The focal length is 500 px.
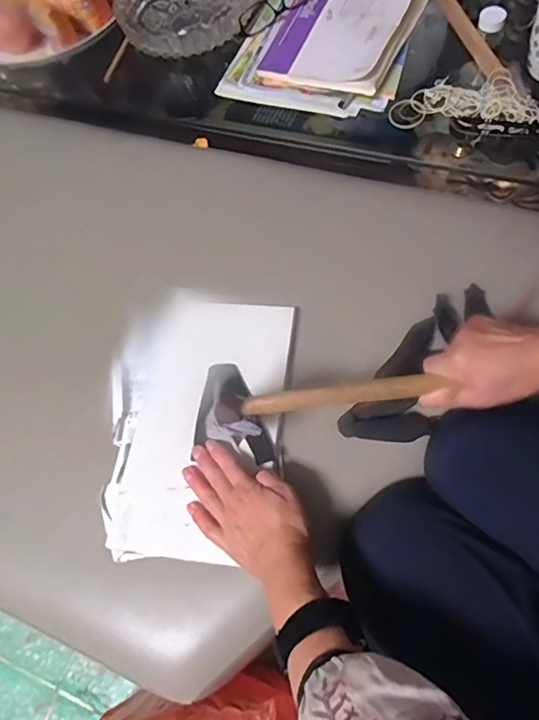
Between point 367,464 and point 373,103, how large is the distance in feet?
1.551

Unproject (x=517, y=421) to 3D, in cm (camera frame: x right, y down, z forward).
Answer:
(24.6, 6.0, 48.3)

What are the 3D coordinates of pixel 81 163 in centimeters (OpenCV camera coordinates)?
(-31.3, -33.1, 84.4)

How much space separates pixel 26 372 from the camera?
761 millimetres

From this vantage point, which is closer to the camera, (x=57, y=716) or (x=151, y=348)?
(x=151, y=348)

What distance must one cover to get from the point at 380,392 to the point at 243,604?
0.262 m

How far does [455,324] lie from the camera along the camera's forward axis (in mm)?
557

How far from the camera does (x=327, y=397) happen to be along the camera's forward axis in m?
0.461

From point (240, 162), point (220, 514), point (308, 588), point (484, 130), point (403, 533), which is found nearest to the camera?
point (308, 588)

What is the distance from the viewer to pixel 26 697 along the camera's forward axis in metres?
0.862

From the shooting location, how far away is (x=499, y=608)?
40.9cm

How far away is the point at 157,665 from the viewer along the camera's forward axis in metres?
0.521

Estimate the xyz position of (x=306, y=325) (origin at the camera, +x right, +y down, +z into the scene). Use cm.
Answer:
(4.7, -4.2, 60.4)

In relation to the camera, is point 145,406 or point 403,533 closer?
point 403,533

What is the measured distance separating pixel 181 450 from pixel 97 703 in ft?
1.762

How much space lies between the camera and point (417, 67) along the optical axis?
1078mm

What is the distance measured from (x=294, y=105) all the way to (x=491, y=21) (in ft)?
0.956

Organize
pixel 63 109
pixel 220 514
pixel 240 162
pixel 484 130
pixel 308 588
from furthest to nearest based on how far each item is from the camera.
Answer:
pixel 63 109 > pixel 240 162 > pixel 484 130 > pixel 220 514 > pixel 308 588

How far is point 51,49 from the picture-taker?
2.671 feet

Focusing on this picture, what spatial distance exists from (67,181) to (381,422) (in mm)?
671

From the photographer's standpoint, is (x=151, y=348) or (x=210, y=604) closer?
(x=210, y=604)

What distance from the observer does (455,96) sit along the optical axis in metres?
0.627

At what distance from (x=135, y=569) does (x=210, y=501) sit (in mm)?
117
